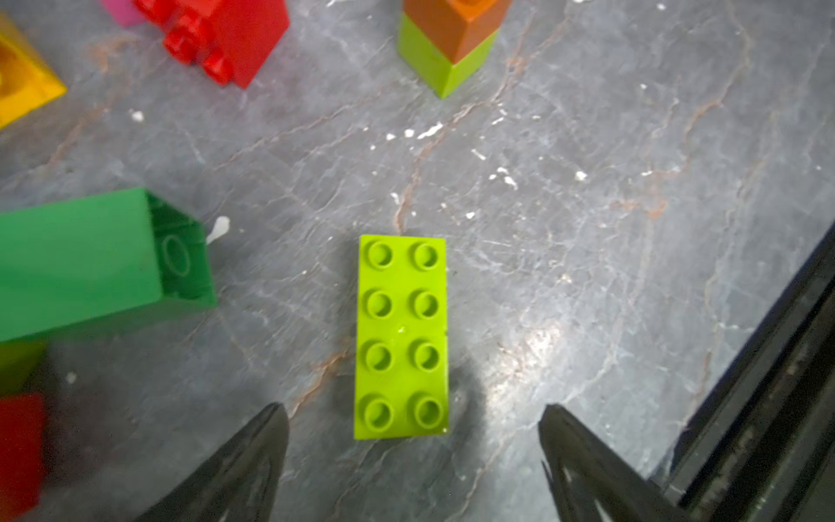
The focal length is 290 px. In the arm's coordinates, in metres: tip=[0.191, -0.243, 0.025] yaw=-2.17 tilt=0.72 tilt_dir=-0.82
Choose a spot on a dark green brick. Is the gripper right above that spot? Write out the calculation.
Dark green brick: pixel (91, 262)
Going straight down, the gripper lands at: (415, 428)
Error right in the image ~ -0.090 m
Error up in the image ~ 0.046 m
Image right, in the arm's axes = (cos(yaw), sin(yaw)) = (cos(-2.17), sin(-2.17)) = (-0.564, -0.826)
Image up, in the arm's axes = (-sin(yaw), cos(yaw)) = (0.826, -0.564)
Move = error right * image right + error up * image up = -0.090 * (-0.564, -0.826) + 0.046 * (0.826, -0.564) = (0.089, 0.048) m
Goal = tip + move = (0.191, -0.243) + (0.089, 0.048) = (0.280, -0.195) m
Distance to move = sqrt(0.089**2 + 0.048**2) = 0.101 m
Lined up (within 0.02 m)? 0.101 >= 0.02, so no
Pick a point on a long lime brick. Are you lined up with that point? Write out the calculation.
Long lime brick: pixel (401, 336)
Going straight down, the gripper lands at: (415, 428)
Error right in the image ~ -0.005 m
Error up in the image ~ 0.027 m
Image right, in the arm's axes = (cos(yaw), sin(yaw)) = (cos(-2.17), sin(-2.17)) = (-0.564, -0.826)
Image up, in the arm's axes = (-sin(yaw), cos(yaw)) = (0.826, -0.564)
Move = error right * image right + error up * image up = -0.005 * (-0.564, -0.826) + 0.027 * (0.826, -0.564) = (0.025, -0.011) m
Goal = tip + move = (0.191, -0.243) + (0.025, -0.011) = (0.216, -0.254) m
Distance to move = sqrt(0.025**2 + (-0.011)**2) = 0.027 m
Lined up (within 0.02 m)? 0.027 >= 0.02, so no
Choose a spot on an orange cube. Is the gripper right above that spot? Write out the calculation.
Orange cube: pixel (456, 17)
Going straight down, the gripper lands at: (415, 428)
Error right in the image ~ 0.012 m
Error up in the image ~ 0.133 m
Image right, in the arm's axes = (cos(yaw), sin(yaw)) = (cos(-2.17), sin(-2.17)) = (-0.564, -0.826)
Image up, in the arm's axes = (-sin(yaw), cos(yaw)) = (0.826, -0.564)
Move = error right * image right + error up * image up = 0.012 * (-0.564, -0.826) + 0.133 * (0.826, -0.564) = (0.103, -0.085) m
Goal = tip + move = (0.191, -0.243) + (0.103, -0.085) = (0.294, -0.328) m
Distance to move = sqrt(0.103**2 + (-0.085)**2) = 0.134 m
Lined up (within 0.02 m)? 0.134 >= 0.02, so no
